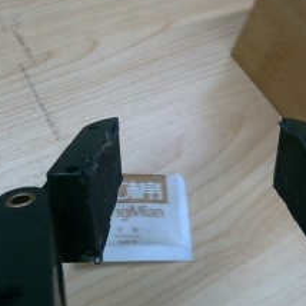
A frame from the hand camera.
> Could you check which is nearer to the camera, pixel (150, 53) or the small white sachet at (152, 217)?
small white sachet at (152, 217)
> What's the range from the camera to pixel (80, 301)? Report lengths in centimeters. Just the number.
14.6
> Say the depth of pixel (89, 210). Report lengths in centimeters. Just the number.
7.9
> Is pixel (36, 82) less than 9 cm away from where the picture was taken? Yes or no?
No
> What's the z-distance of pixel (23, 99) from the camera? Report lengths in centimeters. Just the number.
19.4
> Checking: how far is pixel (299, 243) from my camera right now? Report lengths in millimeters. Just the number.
174
